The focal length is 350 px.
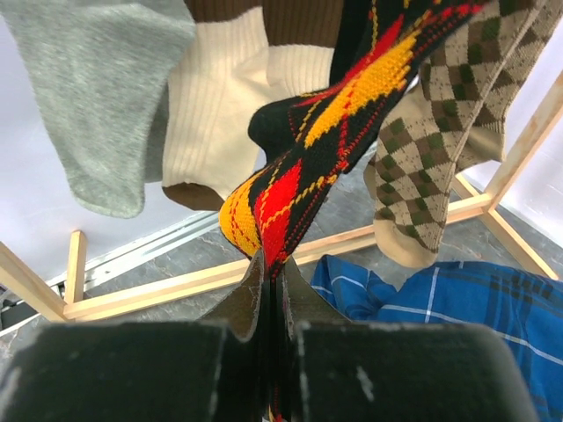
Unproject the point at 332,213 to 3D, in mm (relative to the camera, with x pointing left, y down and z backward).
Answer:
(-83, 2, -540)

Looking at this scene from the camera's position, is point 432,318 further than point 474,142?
Yes

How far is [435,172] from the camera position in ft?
0.88

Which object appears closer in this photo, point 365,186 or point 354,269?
point 354,269

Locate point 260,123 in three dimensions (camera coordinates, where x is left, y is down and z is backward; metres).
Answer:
(0.010, -0.044, -0.173)

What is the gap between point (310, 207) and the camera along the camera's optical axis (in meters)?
0.11

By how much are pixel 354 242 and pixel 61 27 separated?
0.39 meters

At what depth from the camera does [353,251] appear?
1.577 feet

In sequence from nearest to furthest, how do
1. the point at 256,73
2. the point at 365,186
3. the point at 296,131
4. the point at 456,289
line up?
the point at 296,131, the point at 256,73, the point at 456,289, the point at 365,186

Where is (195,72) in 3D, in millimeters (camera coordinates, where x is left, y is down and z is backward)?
(54, -89, -219)

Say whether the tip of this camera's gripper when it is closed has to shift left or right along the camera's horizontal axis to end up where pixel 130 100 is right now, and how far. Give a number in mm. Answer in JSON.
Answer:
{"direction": "left", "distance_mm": 78}

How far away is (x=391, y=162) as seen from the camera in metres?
0.30

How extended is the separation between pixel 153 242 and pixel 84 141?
1.142ft

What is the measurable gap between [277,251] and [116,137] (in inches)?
5.29

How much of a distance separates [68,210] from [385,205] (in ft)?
1.33

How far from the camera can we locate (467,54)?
0.686 ft

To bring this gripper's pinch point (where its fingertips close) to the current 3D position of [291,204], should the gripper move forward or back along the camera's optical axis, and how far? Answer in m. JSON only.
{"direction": "back", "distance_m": 0.033}

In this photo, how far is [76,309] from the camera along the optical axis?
39.0cm

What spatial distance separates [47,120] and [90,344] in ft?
0.73

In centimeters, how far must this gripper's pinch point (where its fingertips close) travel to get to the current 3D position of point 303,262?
31.5

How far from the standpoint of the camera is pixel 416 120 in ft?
0.88

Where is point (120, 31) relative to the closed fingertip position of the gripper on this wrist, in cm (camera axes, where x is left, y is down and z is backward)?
(7.5, -10.8, -1.5)

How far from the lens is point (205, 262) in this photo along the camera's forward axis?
48.0 cm

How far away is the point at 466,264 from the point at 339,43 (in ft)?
0.74

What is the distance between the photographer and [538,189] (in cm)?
52.1

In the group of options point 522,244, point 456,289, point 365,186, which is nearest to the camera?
point 456,289

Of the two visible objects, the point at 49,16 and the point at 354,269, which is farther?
the point at 354,269
